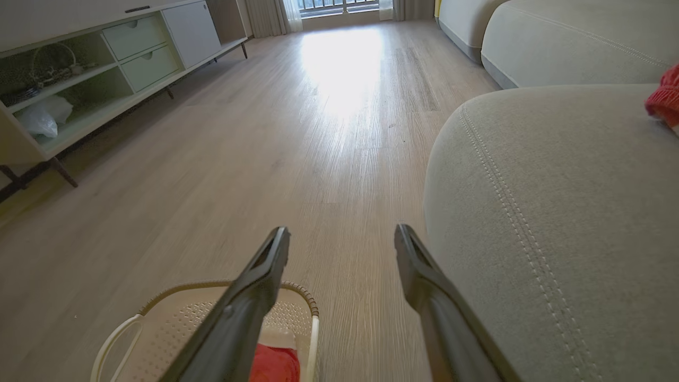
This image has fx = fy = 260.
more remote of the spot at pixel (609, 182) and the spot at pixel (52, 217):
spot at pixel (52, 217)
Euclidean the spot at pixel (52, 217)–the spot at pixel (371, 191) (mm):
1122
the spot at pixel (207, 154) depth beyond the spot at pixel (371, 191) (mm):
296
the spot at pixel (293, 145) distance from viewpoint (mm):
1052
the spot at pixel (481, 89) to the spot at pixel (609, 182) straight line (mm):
1194
